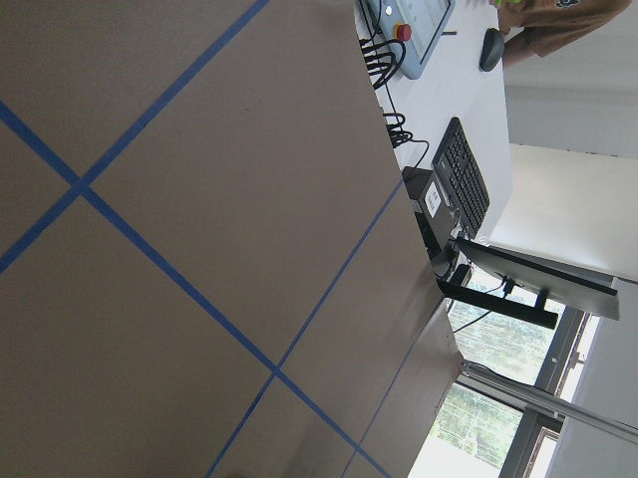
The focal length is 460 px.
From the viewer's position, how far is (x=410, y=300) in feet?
3.194

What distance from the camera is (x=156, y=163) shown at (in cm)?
44.3

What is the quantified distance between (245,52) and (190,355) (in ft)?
1.128

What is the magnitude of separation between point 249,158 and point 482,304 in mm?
882

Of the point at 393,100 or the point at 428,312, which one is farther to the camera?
the point at 428,312

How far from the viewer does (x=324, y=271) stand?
704mm

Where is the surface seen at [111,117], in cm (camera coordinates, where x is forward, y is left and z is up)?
(39.8, 17.9, 10.7)

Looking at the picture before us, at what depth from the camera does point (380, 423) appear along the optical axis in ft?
3.337

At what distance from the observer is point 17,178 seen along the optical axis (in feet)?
1.164

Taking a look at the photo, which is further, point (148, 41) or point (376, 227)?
point (376, 227)

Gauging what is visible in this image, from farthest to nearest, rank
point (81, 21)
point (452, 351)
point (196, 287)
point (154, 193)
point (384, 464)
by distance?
point (452, 351) > point (384, 464) > point (196, 287) > point (154, 193) > point (81, 21)

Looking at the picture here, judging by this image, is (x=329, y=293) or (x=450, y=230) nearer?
(x=329, y=293)

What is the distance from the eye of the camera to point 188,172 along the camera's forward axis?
1.555 ft

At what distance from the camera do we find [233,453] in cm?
64.8

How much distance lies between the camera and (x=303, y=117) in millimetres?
583

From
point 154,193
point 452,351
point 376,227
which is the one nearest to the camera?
point 154,193

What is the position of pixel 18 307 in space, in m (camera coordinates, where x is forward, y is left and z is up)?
(0.379, 0.247, -0.054)

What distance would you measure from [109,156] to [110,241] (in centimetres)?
7.8

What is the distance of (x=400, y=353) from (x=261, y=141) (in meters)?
0.638

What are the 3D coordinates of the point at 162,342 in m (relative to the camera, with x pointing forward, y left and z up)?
(0.503, 0.170, -0.110)

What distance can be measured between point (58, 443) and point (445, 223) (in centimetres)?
93.1

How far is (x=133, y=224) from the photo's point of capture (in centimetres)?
44.0

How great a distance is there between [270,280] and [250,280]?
1.43 inches
